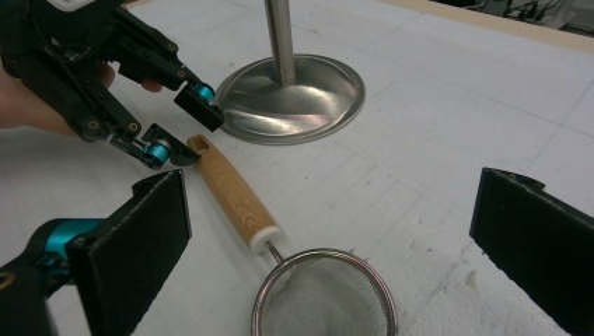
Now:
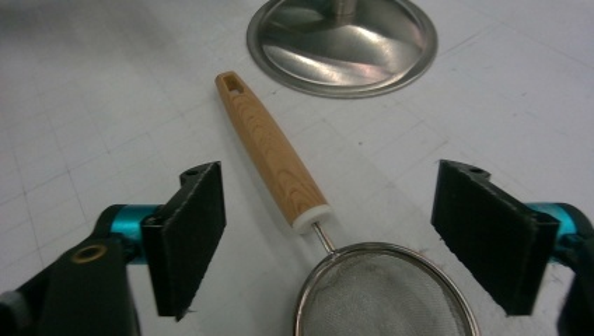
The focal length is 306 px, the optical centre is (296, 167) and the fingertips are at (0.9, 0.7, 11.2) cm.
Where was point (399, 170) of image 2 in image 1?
[338, 193]
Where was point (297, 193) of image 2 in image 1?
[251, 220]
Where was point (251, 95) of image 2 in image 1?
[215, 151]
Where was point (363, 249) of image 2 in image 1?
[305, 256]
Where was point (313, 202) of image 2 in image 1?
[263, 225]
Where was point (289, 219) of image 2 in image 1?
[246, 241]
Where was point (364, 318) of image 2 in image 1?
[314, 313]
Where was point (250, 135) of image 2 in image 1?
[213, 181]
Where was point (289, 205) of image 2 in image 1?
[245, 230]
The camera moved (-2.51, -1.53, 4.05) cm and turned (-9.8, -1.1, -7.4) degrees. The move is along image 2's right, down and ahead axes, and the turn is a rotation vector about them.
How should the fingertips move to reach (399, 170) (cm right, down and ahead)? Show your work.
Same point in image 1: (338, 193)
Lens distortion: small
Without the rotation = (338, 193) rotated by (9.8, 1.1, 7.4) degrees = (344, 146)
Disparity in x = 344 - 399 = -55 px
Pixels from centre = 344 - 296 = 48 px
Depth = (focal length * move right - pixels from centre * move ahead) / disparity = (306 * (-2.51) - 48 * 4.05) / (-55) = (-768.06 - 194.4) / (-55) = -962.46 / (-55) = 17.5 cm
Right of the camera = (x - centre x) * depth / focal length = (399 - 296) * 17.5 / 306 = 5.9 cm
Down from the camera = (y - centre y) * depth / focal length = (170 - 167) * 17.5 / 306 = 0.2 cm
From the fingertips = (right, down, depth) - fingertips = (5.9, 0.2, 17.5) - (0.9, 0.7, 11.2) = (5.0, -0.5, 6.3) cm
Would the fingertips close on that exact spot? no
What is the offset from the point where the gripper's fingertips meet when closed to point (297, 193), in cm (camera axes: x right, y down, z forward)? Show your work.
Same point in image 1: (251, 220)
Lens distortion: small
Without the rotation = (251, 220) rotated by (9.8, 1.1, 7.4) degrees = (255, 161)
Disparity in x = 255 - 297 = -42 px
Pixels from centre = 255 - 296 = -41 px
Depth = (focal length * move right - pixels from centre * move ahead) / disparity = (306 * (-2.51) - (-41) * 4.05) / (-42) = (-768.06 - (-166.05)) / (-42) = -602.01 / (-42) = 14.3 cm
Right of the camera = (x - centre x) * depth / focal length = (297 - 296) * 14.3 / 306 = 0.0 cm
Down from the camera = (y - centre y) * depth / focal length = (193 - 167) * 14.3 / 306 = 1.2 cm
From the fingertips = (right, down, depth) - fingertips = (0.0, 1.2, 14.3) - (0.9, 0.7, 11.2) = (-0.9, 0.5, 3.1) cm
Would the fingertips close on that exact spot? no
